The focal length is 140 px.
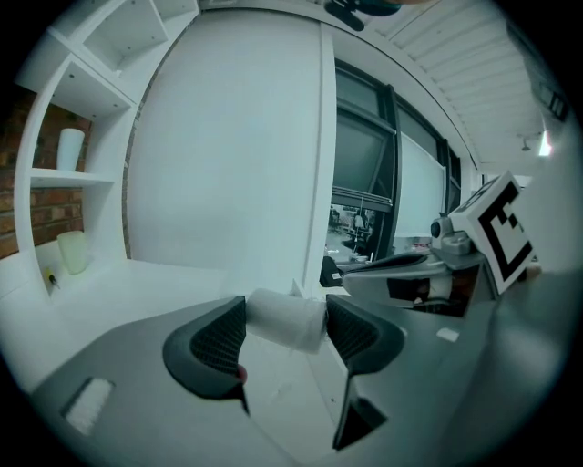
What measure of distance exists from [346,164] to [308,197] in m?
0.814

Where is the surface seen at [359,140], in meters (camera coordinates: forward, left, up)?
(1.153, -0.707, 0.924)

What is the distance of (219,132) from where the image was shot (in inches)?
21.41

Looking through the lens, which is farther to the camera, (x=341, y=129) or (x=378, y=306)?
(x=341, y=129)

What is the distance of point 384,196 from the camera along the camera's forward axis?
4.156 ft

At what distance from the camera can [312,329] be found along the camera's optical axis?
7.5 cm

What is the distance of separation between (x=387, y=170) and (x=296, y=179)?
119.0 centimetres

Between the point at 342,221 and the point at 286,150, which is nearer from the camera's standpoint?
the point at 286,150

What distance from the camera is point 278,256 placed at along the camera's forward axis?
743mm

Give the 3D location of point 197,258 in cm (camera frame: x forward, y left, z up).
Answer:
(63.7, 48.6, -14.5)

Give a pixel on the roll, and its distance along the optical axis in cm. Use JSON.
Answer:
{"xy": [287, 318], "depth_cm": 8.1}

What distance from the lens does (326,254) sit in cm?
115.9

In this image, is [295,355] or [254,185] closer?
[295,355]

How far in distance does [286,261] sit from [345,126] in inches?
52.91

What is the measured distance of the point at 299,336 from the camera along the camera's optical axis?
0.077 metres

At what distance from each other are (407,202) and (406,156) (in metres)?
0.565

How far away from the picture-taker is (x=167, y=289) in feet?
0.734

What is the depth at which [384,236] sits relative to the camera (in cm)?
126.5
